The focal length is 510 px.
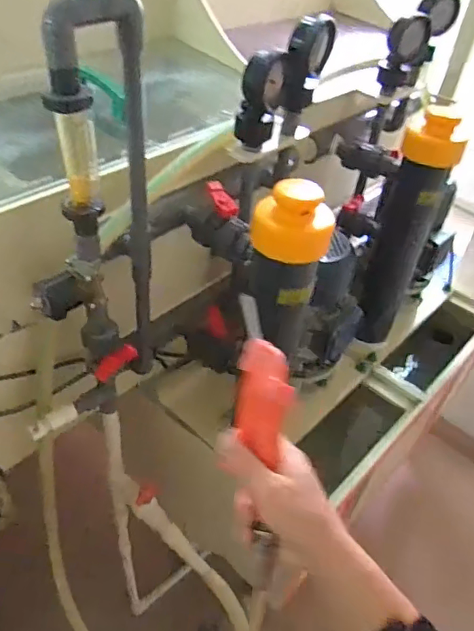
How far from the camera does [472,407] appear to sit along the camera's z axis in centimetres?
172.7

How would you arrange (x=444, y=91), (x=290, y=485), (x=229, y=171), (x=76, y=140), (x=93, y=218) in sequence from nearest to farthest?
(x=290, y=485) < (x=76, y=140) < (x=93, y=218) < (x=229, y=171) < (x=444, y=91)

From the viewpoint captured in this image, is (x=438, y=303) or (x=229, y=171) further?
(x=438, y=303)

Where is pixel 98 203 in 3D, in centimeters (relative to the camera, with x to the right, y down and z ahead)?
(-16.0, -12.8, 58.5)

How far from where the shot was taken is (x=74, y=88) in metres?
0.499

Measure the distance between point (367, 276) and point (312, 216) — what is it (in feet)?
1.674

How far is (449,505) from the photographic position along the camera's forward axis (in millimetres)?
1812

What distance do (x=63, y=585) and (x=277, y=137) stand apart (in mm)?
932

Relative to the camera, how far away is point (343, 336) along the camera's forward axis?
95.5 centimetres

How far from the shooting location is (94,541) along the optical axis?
4.582 feet

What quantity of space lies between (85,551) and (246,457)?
1212 millimetres

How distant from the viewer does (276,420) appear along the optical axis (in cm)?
40.9

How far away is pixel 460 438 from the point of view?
177.0 centimetres

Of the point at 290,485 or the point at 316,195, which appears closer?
the point at 290,485

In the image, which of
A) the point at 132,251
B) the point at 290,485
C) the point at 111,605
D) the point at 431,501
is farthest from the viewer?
the point at 431,501

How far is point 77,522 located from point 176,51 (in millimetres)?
1214

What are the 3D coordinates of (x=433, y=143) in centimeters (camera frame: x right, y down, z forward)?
(33.4, -29.3, 90.1)

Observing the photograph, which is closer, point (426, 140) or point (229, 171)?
point (229, 171)

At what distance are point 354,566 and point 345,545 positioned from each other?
0.052 ft

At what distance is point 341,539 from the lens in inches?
14.84

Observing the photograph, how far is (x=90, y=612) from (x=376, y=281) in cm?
116.9

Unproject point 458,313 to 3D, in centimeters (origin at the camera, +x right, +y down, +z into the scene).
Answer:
(55.3, -0.5, 132.2)

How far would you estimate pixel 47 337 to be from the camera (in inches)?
28.17
